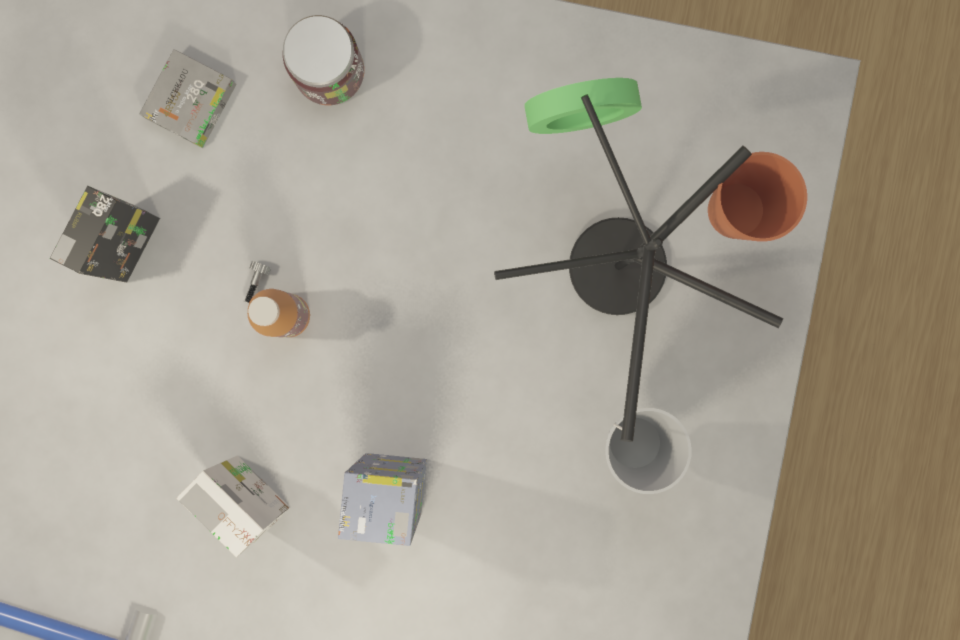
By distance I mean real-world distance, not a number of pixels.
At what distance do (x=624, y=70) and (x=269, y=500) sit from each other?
648mm

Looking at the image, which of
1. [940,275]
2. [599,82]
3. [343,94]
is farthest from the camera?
[940,275]

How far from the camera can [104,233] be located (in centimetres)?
117.6

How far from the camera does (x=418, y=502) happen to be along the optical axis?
1.20 metres

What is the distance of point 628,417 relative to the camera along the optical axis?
1026 millimetres

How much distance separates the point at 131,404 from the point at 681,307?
657 mm

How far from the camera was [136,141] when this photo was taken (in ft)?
4.35

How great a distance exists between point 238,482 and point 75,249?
30.1 cm

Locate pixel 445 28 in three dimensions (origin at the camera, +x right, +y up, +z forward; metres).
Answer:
(-0.041, 0.346, 1.330)

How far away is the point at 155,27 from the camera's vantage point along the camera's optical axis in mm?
1330

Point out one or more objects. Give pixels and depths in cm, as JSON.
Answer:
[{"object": "cup", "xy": [759, 199], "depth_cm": 116.0}]

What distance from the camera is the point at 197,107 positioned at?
129.8 centimetres

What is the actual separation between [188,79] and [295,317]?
319 mm

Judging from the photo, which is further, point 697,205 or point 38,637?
point 38,637

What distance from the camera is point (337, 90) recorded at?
49.68 inches

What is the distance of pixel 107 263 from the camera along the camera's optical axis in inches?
48.32

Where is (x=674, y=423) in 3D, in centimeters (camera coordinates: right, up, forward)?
(19.8, -10.5, 114.1)
